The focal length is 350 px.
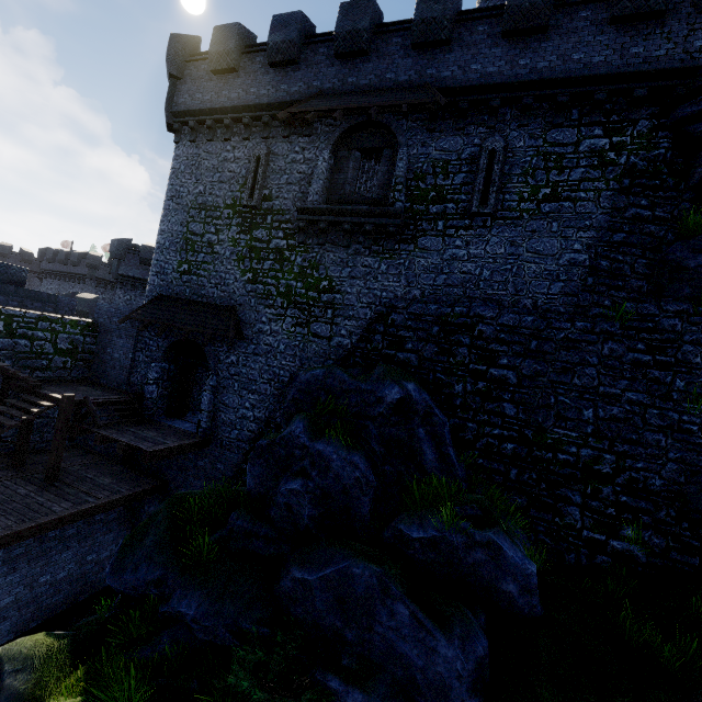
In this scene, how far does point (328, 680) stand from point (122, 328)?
1632 cm

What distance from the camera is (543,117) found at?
11.3 m

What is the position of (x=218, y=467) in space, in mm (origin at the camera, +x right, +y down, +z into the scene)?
(-5369, 4745, 14258)

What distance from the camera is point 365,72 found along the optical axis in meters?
13.2

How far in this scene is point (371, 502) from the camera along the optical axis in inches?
342

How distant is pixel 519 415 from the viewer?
33.4 ft

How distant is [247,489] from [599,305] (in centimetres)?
1179

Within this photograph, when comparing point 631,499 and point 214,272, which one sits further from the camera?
point 214,272

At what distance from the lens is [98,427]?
13008 millimetres

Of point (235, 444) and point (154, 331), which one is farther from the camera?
point (154, 331)

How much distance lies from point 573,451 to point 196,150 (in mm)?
18982

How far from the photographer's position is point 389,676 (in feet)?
20.4

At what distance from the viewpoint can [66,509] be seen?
11.5 metres

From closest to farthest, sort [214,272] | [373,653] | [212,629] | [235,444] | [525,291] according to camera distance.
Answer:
[373,653], [212,629], [525,291], [235,444], [214,272]

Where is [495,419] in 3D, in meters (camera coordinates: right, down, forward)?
(4.23, 2.01, 10.30)

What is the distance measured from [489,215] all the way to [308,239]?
6649 mm

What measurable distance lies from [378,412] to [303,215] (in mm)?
8354

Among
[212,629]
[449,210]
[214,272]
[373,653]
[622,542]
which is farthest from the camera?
[214,272]

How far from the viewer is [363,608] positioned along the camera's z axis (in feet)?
22.0

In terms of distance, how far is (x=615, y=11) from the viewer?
10.2m

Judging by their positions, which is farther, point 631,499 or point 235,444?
point 235,444

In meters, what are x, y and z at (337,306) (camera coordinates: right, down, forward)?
(-0.52, -1.67, 13.22)

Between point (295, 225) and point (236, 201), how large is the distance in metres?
3.27
